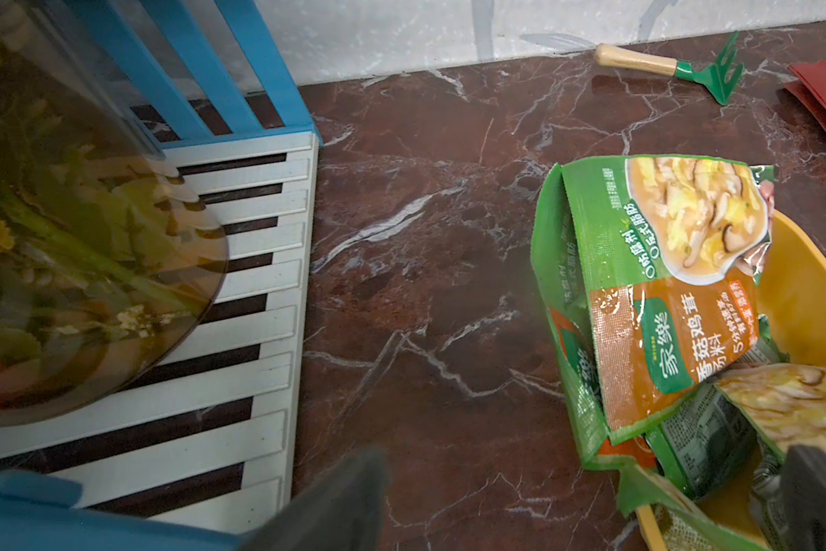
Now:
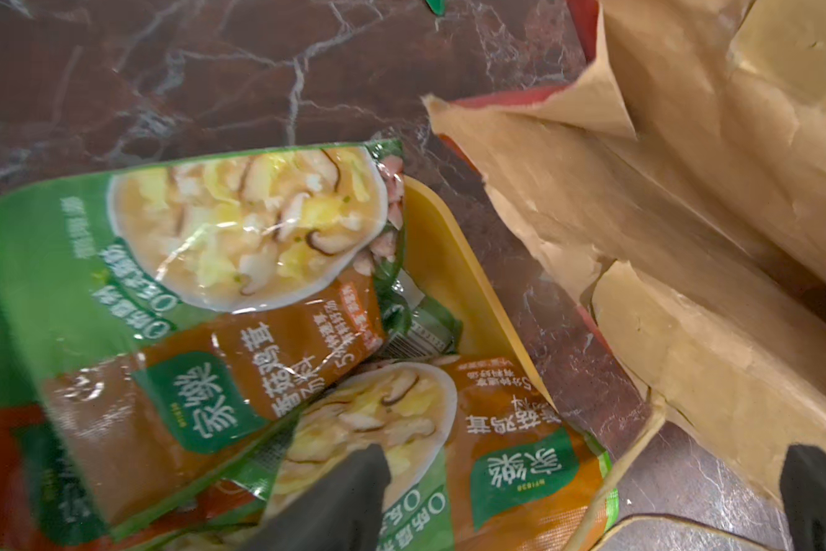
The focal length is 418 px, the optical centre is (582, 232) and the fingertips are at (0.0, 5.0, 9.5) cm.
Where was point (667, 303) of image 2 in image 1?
out of view
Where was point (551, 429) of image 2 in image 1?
out of view
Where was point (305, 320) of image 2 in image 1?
[712, 302]
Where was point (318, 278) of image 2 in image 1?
[718, 269]
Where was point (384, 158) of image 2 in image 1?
[762, 180]
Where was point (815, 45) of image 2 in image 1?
out of view
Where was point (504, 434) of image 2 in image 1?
out of view
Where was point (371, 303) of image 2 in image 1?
[753, 302]
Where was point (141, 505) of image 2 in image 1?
[625, 420]
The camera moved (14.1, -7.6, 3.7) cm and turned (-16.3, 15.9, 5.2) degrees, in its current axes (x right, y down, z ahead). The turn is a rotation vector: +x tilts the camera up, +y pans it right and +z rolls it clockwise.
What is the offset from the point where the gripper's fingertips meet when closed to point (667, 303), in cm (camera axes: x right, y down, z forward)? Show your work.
In image 1: out of view, so can't triangulate
Estimated depth ≈ 12.7 cm
Right of the camera ≈ 2.6 cm
Down from the camera ≈ 2.0 cm
Offset = (right, down, depth) - fingertips = (2.6, 2.0, 12.7) - (0.0, 5.0, 9.5) = (2.6, -3.0, 3.2) cm
Between the fingers? no
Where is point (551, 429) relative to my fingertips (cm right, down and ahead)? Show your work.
In image 1: out of view, so can't triangulate
Estimated depth ≈ 18.2 cm
Right of the camera ≈ -1.4 cm
Down from the camera ≈ 8.0 cm
Offset = (right, down, depth) - fingertips = (-1.4, 8.0, 18.2) - (0.0, 5.0, 9.5) = (-1.4, 3.0, 8.7) cm
Between the fingers? no
